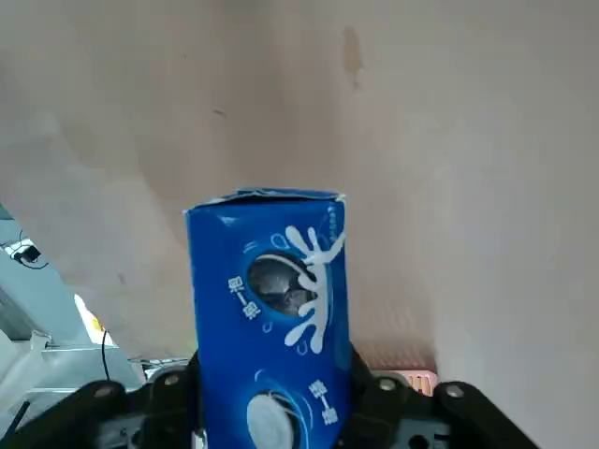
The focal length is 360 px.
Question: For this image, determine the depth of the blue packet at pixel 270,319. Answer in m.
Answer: I'd say 0.102 m.

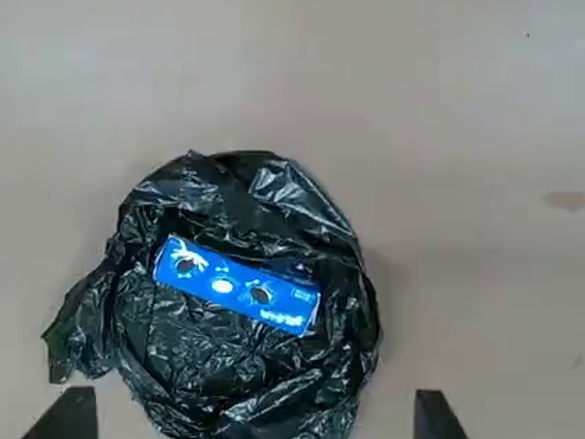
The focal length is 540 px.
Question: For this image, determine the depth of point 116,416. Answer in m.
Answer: I'd say 0.680 m.

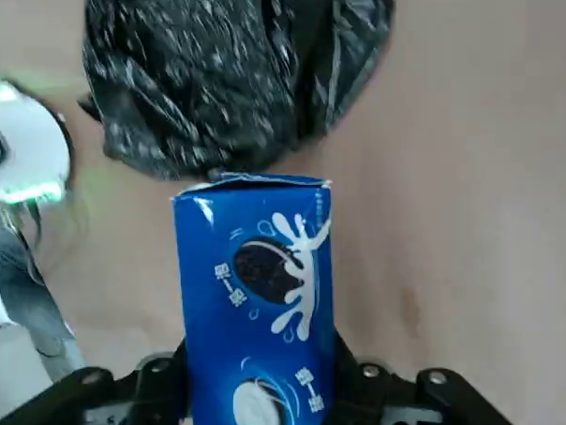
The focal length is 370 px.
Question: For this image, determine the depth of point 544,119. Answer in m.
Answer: I'd say 0.339 m.

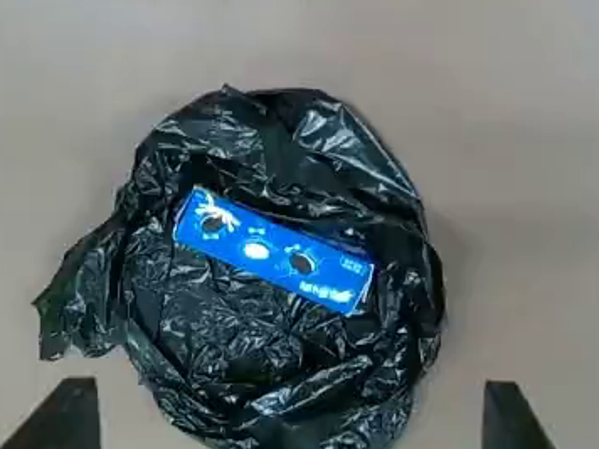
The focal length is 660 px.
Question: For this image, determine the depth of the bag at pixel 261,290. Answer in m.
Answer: I'd say 0.658 m.

